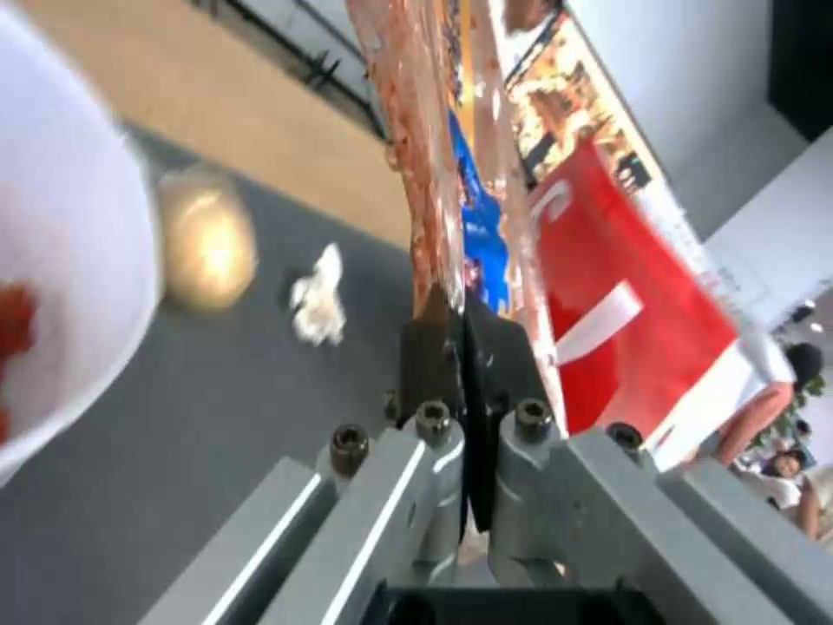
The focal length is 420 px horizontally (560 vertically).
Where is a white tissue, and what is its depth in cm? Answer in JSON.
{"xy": [319, 318], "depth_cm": 41.8}
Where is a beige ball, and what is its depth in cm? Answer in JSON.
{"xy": [206, 222], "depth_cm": 31.5}
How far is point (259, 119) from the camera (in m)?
0.561
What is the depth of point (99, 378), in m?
0.169
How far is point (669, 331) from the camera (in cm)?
34.7
